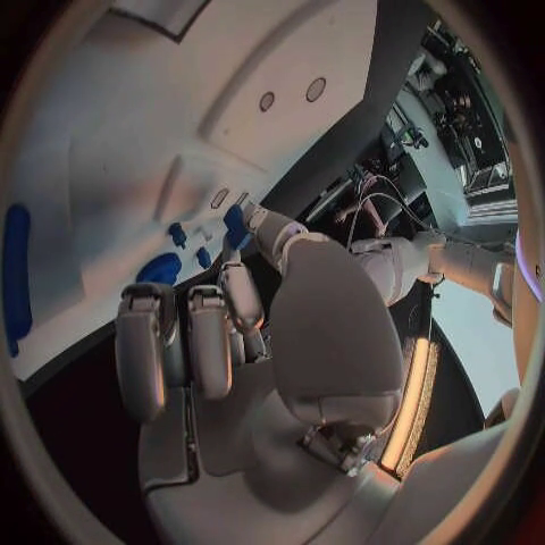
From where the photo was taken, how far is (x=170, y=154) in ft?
0.24

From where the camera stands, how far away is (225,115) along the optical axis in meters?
0.07

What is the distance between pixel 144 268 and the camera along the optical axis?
0.459ft

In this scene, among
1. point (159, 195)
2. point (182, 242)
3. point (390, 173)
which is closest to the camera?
point (159, 195)

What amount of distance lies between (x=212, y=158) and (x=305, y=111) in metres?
0.10

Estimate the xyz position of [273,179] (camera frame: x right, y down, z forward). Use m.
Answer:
(0.006, -0.104, 0.200)

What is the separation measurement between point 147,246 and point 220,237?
13.5 cm

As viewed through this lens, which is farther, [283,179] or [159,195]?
[283,179]

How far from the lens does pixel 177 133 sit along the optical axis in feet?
0.21

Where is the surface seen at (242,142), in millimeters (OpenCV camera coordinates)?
(-20, -81, 102)

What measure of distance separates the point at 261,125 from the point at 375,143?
540mm

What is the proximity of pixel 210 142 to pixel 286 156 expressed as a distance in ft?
0.37

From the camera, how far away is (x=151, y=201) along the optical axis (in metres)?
0.09

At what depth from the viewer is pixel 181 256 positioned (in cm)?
19.3

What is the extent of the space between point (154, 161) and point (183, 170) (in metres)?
0.02

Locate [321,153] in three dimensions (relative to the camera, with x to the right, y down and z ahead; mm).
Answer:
(95, -170, 233)

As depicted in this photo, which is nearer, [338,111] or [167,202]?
[167,202]

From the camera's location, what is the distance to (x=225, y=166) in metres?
0.11

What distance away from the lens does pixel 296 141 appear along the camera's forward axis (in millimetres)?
150

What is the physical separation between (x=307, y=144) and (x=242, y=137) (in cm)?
11.5

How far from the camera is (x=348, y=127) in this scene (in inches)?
7.80

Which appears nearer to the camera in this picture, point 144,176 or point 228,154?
point 144,176

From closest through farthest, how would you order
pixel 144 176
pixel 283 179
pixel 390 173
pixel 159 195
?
pixel 144 176 → pixel 159 195 → pixel 283 179 → pixel 390 173
